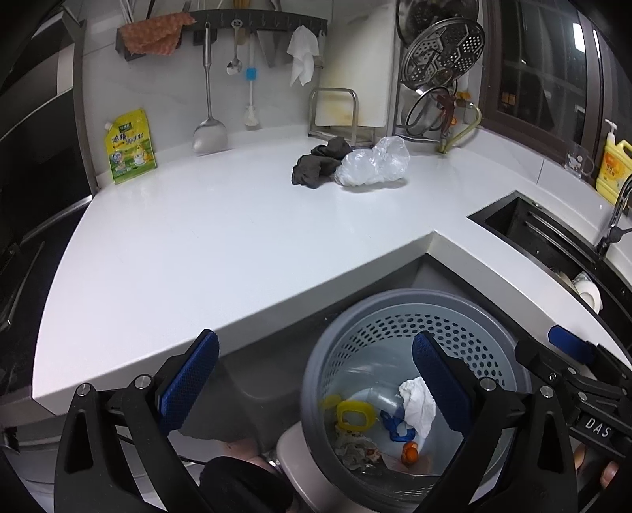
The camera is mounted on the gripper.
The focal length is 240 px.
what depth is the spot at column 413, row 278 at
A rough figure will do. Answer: Approximately 36 cm
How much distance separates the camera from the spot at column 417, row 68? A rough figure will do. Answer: Approximately 42 cm
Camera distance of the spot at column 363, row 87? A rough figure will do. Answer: Approximately 49 cm
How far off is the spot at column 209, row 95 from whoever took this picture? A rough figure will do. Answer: Approximately 44 cm
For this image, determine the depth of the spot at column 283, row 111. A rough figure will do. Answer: Approximately 64 cm
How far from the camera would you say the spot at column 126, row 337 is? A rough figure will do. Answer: Approximately 14 cm
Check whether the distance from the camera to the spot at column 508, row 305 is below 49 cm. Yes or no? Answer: Yes
